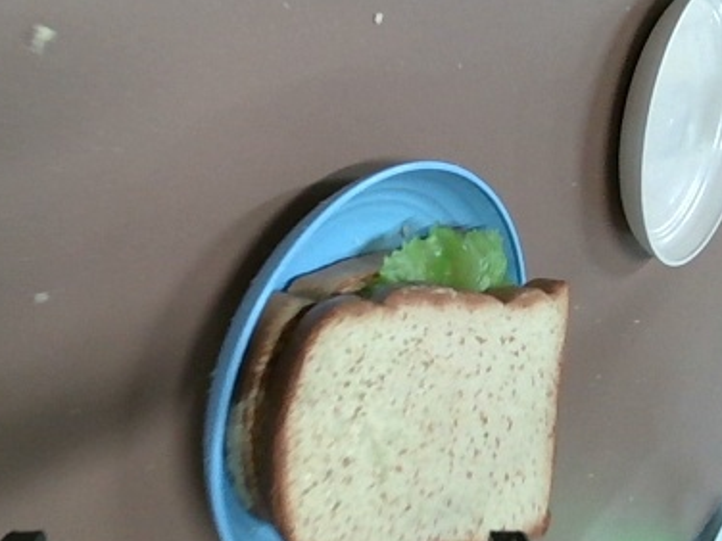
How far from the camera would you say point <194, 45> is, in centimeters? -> About 24.4 cm
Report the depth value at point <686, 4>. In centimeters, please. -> About 45.7 cm
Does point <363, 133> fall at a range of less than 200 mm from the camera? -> No
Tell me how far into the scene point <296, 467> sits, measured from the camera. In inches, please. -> About 10.4 in
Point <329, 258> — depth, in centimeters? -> About 31.0 cm
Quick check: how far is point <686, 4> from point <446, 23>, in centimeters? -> About 20.3 cm
